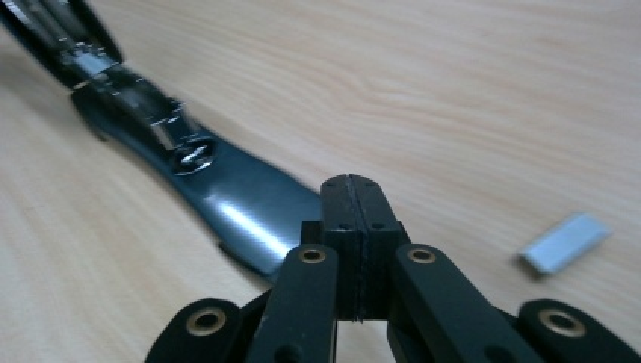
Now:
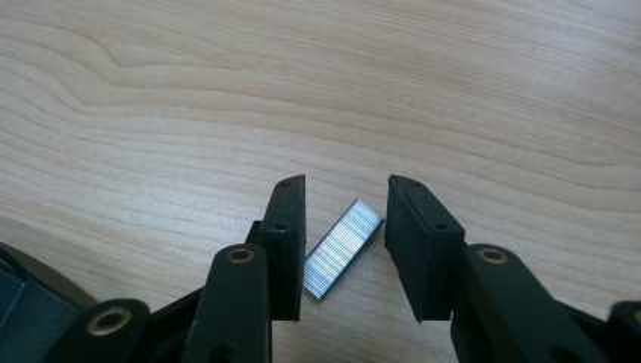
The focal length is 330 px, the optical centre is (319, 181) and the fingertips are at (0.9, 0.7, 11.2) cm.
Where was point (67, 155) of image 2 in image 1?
[335, 139]
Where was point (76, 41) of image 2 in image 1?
[342, 71]
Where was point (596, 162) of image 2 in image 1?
out of view
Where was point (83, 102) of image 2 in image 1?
[346, 108]
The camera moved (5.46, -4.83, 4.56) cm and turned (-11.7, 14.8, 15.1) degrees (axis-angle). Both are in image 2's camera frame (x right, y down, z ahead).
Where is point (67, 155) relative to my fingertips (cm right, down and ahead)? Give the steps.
In image 1: (335, 139)
Lens distortion: small
Without the rotation = (335, 139) rotated by (11.7, -14.8, -15.1) degrees = (226, 75)
Shift in x = 226 - 67 = 159 px
Pixels from centre = 226 - 319 = -93 px
Depth = (focal length × move right - pixels from centre × move ahead) / shift = (330 × 5.46 - (-93) × 4.56) / 159 = (1801.8 - (-424.08)) / 159 = 2225.88 / 159 = 14.0 cm
Right of the camera ≈ -10.9 cm
Down from the camera ≈ -1.1 cm
Offset = (right, down, depth) - fingertips = (-10.9, -1.1, 14.0) - (0.9, 0.7, 11.2) = (-11.8, -1.8, 2.8) cm
Between the fingers? no
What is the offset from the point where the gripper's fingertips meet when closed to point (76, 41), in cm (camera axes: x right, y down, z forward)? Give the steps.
In image 1: (342, 71)
Lens distortion: small
Without the rotation = (342, 71) rotated by (11.7, -14.8, -15.1) degrees = (211, -5)
Shift in x = 211 - 76 = 135 px
Pixels from centre = 211 - 319 = -108 px
Depth = (focal length × move right - pixels from centre × move ahead) / shift = (330 × 5.46 - (-108) × 4.56) / 135 = (1801.8 - (-492.48)) / 135 = 2294.28 / 135 = 17.0 cm
Right of the camera ≈ -12.7 cm
Down from the camera ≈ -7.3 cm
Offset = (right, down, depth) - fingertips = (-12.7, -7.3, 17.0) - (0.9, 0.7, 11.2) = (-13.6, -8.0, 5.8) cm
Between the fingers? no
